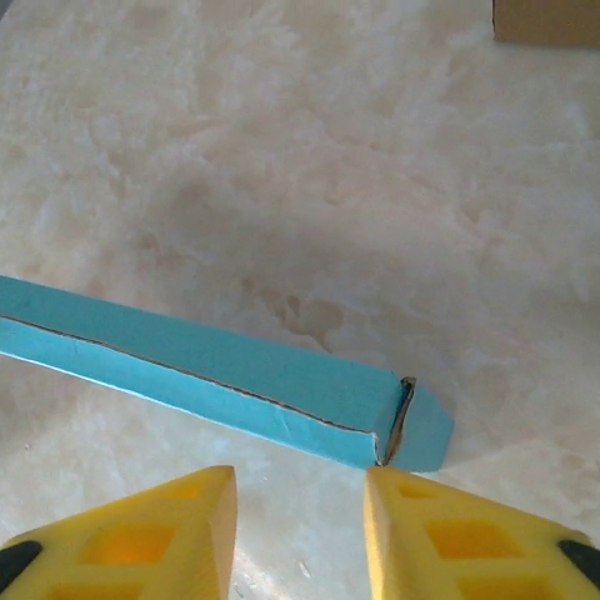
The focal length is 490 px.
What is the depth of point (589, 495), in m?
0.222
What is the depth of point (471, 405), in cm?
25.2
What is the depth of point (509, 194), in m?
0.273
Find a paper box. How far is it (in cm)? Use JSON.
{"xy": [351, 413], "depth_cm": 14.2}
